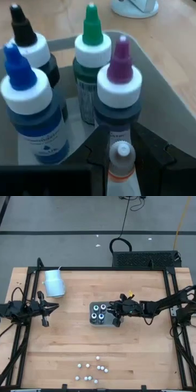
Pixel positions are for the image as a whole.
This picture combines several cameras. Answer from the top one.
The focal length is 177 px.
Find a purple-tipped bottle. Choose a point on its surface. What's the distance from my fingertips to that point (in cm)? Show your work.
Where the fingertips would meet: at (119, 128), depth ≈ 10.9 cm
Purple-tipped bottle: at (119, 81), depth ≈ 10.2 cm
Forward = object depth - fingertip depth = 10.2 - 10.9 = -0.7 cm
Right of the fingertips ≈ -0.1 cm
Down from the fingertips ≈ -2.8 cm
Total distance = sqrt(forward^2 + right^2 + down^2) = sqrt((-0.7)^2 + (-0.1)^2 + (-2.8)^2) = 2.9 cm
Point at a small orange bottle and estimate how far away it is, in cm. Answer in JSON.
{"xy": [119, 160], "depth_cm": 8.5}
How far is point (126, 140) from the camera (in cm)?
13.1
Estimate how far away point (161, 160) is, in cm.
6.2
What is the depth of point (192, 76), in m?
0.252
